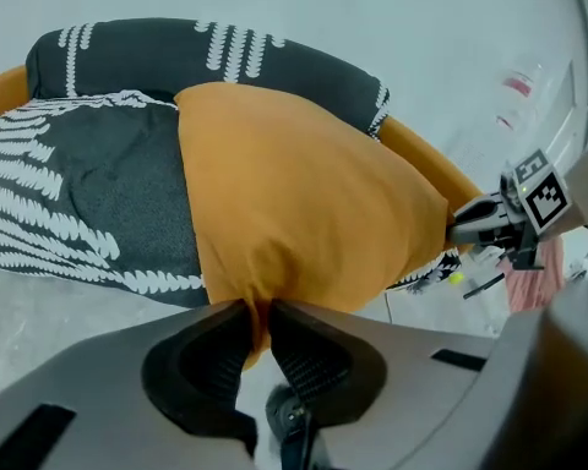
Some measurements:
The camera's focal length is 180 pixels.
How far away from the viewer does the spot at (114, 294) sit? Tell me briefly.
Roughly 0.335 m from the viewpoint.
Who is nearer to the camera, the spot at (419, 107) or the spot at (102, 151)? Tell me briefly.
The spot at (102, 151), it seems.
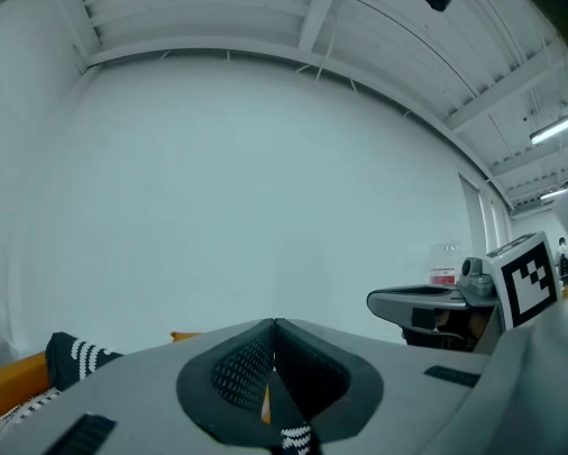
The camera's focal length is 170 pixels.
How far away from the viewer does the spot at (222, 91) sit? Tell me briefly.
Roughly 1.003 m from the viewpoint.
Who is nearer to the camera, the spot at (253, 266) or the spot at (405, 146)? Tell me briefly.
The spot at (253, 266), it seems.
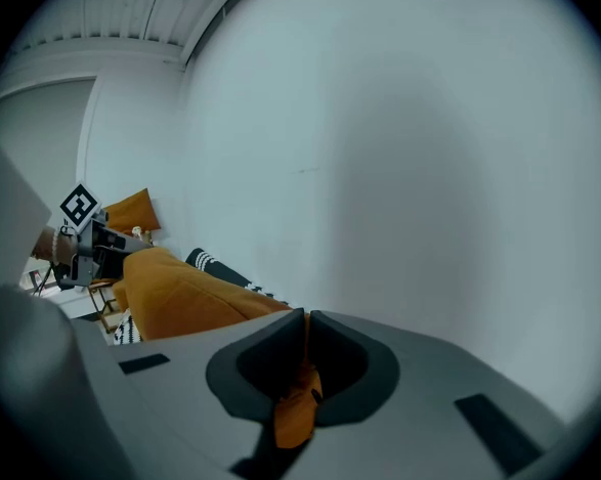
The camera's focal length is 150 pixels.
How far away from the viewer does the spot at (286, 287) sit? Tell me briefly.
Roughly 0.477 m from the viewpoint.
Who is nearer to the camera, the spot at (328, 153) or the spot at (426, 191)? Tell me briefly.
The spot at (426, 191), it seems.
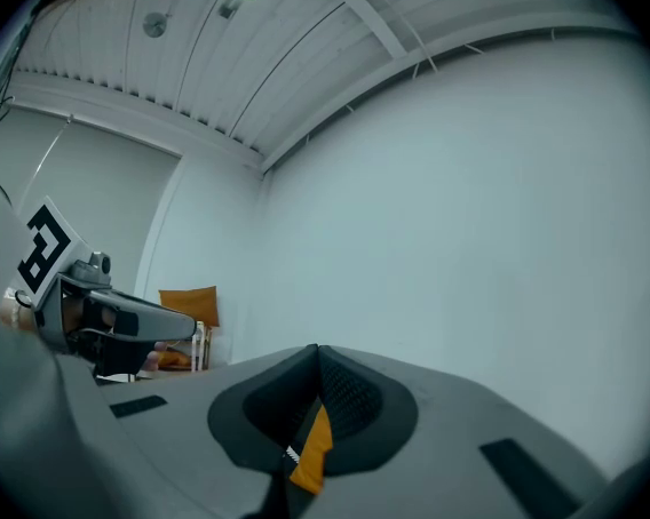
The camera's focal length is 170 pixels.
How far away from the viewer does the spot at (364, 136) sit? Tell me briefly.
Roughly 1.140 m from the viewpoint.
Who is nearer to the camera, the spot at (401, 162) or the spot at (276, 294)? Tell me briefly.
The spot at (401, 162), it seems.
